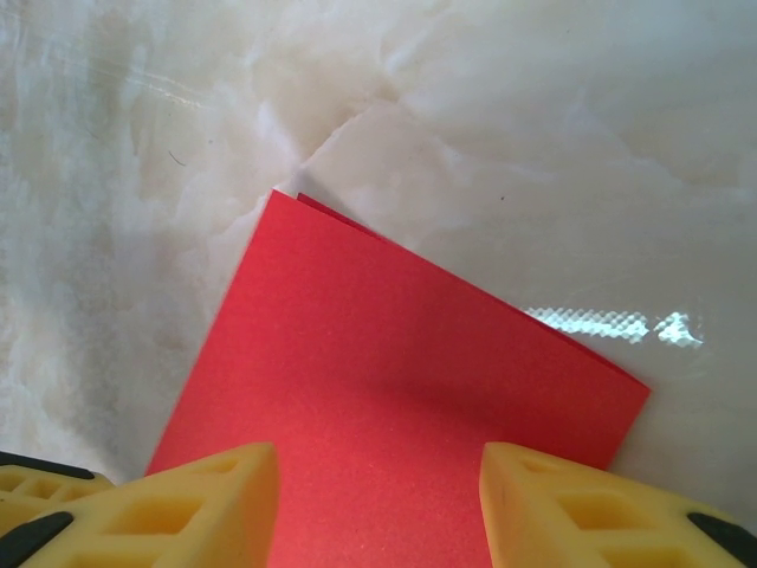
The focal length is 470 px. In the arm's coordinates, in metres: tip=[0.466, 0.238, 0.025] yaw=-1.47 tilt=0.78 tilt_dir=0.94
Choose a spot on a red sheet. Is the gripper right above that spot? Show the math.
Red sheet: at (350, 354)
Where the gripper would land: (412, 450)
Error right in the picture ≈ -0.017 m
Error up in the picture ≈ 0.020 m
Picture right, in the arm's axes = (cos(yaw), sin(yaw)) = (cos(-1.47), sin(-1.47)) = (0.101, -0.995)
Picture up, in the arm's axes = (-sin(yaw), cos(yaw)) = (0.995, 0.101)
Move = error right × picture right + error up × picture up = -0.017 × (0.101, -0.995) + 0.020 × (0.995, 0.101) = (0.018, 0.019) m
Target = tip + move = (0.466, 0.238) + (0.018, 0.019) = (0.484, 0.257) m
Distance to move = √(0.018² + 0.019²) = 0.026 m
Lined up (within 0.02 m)? 0.026 ≥ 0.02, so no
